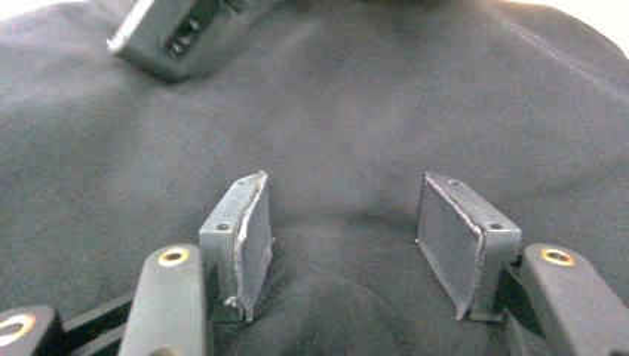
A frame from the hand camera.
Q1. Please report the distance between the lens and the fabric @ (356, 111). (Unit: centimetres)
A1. about 16.4 cm

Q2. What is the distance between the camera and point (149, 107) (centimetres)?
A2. about 14.6 cm

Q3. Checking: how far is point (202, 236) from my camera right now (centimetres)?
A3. about 7.1 cm

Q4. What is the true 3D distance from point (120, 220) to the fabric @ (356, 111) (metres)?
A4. about 0.114 m

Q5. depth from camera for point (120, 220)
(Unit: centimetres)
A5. about 10.1 cm

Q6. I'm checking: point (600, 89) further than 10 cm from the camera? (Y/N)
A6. Y

